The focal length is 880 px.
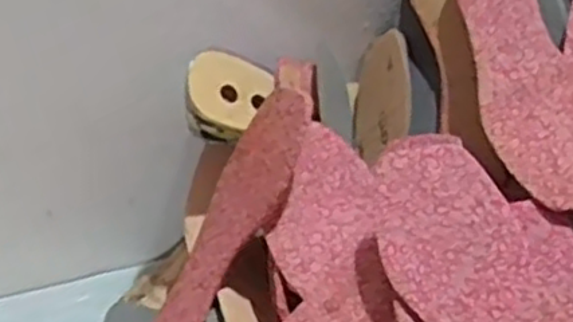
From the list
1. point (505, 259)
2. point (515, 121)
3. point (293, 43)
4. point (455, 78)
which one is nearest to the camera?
point (505, 259)

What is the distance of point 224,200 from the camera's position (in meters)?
0.671

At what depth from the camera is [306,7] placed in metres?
0.733

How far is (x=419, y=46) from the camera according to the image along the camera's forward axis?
707 mm

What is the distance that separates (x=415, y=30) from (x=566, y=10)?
139 mm

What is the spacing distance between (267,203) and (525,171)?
183 millimetres

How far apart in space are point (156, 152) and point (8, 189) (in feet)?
0.404

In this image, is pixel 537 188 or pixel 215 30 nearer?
pixel 537 188

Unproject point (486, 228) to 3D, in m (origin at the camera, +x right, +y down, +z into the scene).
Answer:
(0.121, 0.041, 0.526)

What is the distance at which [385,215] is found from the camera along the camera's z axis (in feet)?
1.807

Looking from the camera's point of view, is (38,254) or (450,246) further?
(38,254)

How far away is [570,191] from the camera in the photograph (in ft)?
1.715

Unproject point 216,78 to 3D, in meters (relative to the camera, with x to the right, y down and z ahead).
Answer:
(-0.054, -0.064, 0.679)

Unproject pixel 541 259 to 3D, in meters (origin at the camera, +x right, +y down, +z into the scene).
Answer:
(0.154, 0.060, 0.524)

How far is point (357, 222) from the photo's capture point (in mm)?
606

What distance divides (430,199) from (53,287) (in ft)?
1.307

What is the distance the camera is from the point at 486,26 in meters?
0.623

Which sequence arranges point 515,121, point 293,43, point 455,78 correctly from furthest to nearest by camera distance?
1. point 293,43
2. point 455,78
3. point 515,121

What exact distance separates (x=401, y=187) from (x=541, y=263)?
97 mm

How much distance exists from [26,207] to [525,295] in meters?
0.439

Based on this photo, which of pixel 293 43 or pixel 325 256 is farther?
pixel 293 43

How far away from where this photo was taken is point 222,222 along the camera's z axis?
0.667 m

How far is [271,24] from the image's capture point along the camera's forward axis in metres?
0.724
